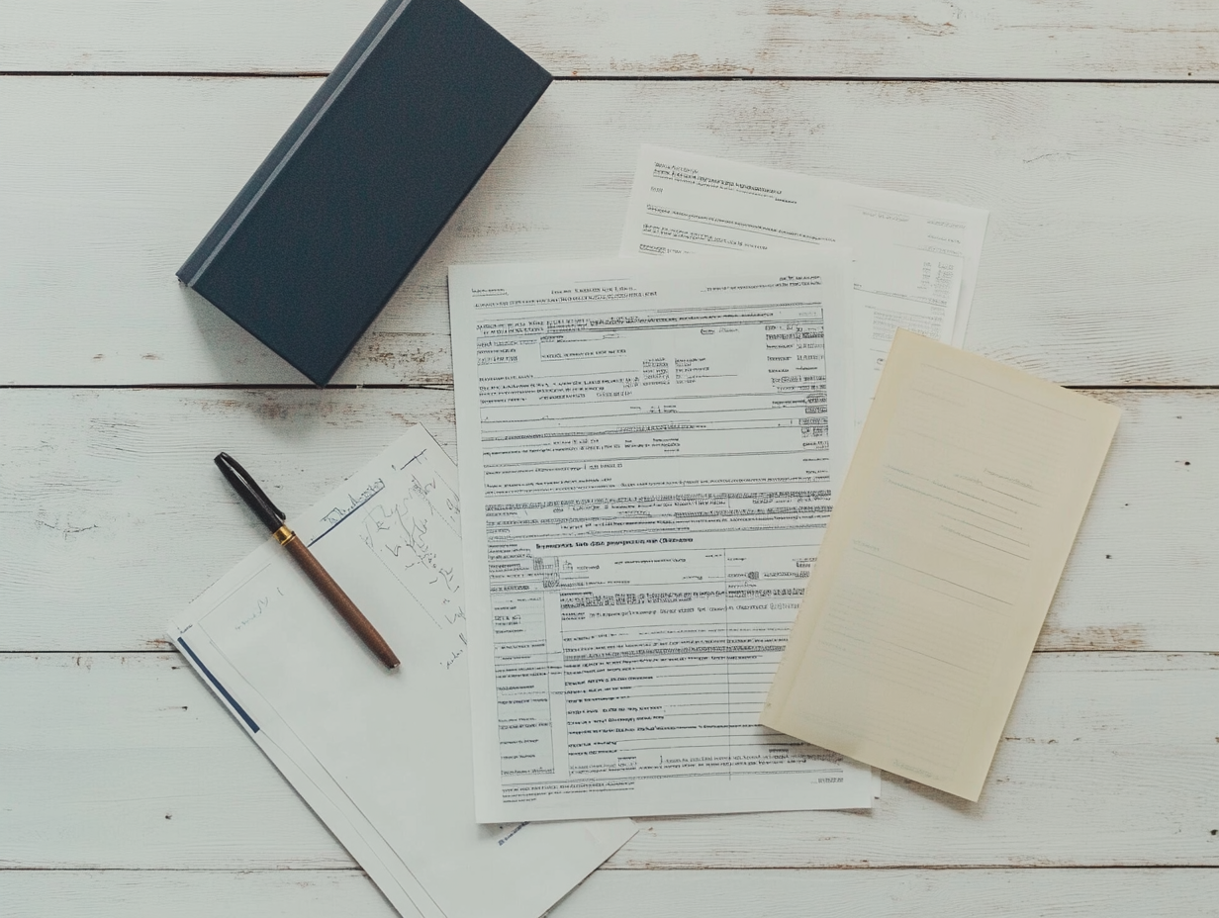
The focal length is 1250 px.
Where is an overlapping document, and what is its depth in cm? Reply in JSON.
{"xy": [644, 525], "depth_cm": 66.2}
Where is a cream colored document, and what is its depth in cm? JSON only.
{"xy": [940, 565], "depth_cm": 65.4}
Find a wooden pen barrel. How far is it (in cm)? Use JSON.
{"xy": [340, 601], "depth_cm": 64.6}
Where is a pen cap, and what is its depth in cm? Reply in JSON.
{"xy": [250, 492], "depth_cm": 64.6}
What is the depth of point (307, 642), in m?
0.655
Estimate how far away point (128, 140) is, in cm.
66.2
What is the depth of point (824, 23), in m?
0.668
